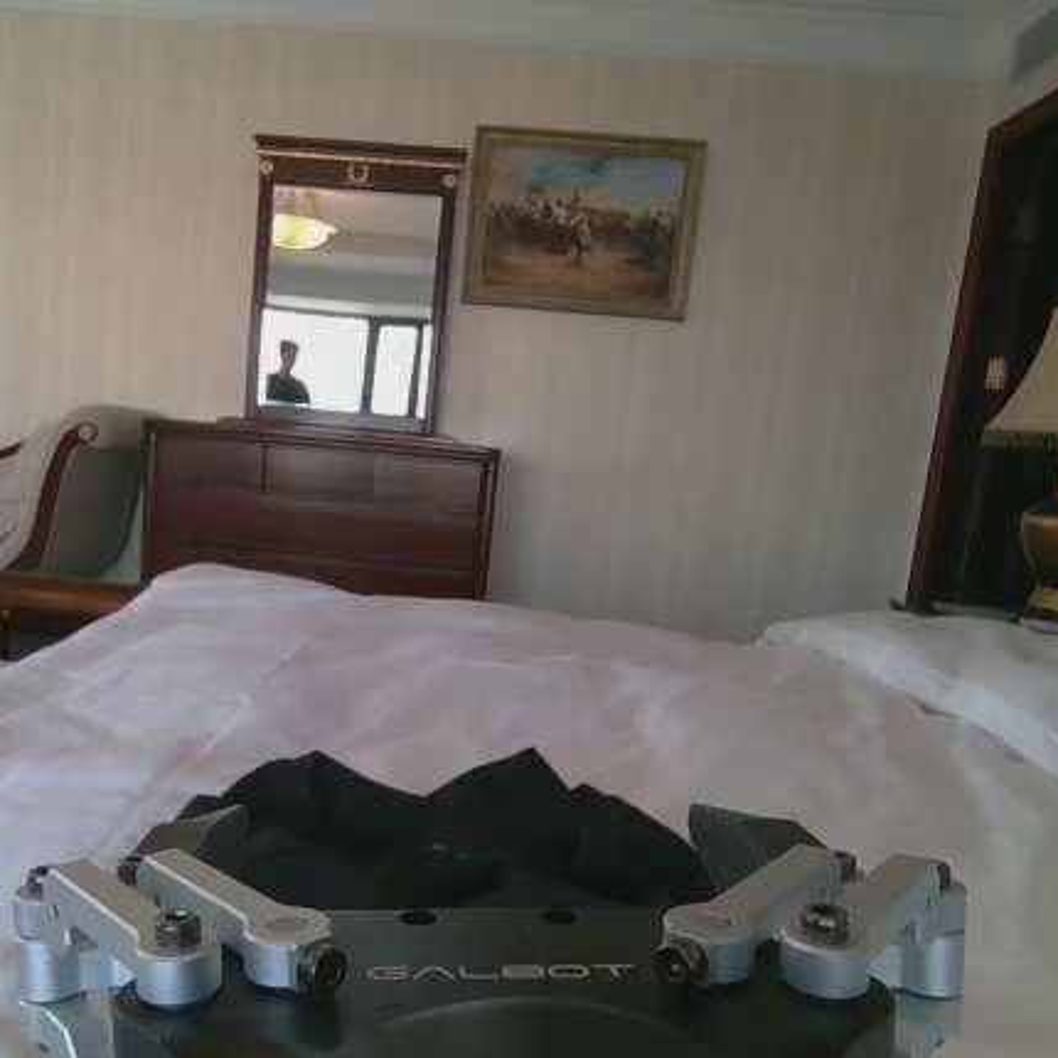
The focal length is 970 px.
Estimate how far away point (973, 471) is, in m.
3.276
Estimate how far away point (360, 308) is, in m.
3.413
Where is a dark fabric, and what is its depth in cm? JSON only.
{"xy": [503, 837], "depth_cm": 54.8}
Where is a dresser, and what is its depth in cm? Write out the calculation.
Location: (355, 510)
Edge pixels: (146, 497), (490, 518)
Size in the image = sqrt((490 - 146)**2 + (518 - 497)**2) = 345 px
Real size ~ 109.7 cm
Depth = focal length * real size / size in the image = 970 * 109.7 / 345 = 308.4 cm
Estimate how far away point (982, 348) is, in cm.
321.5
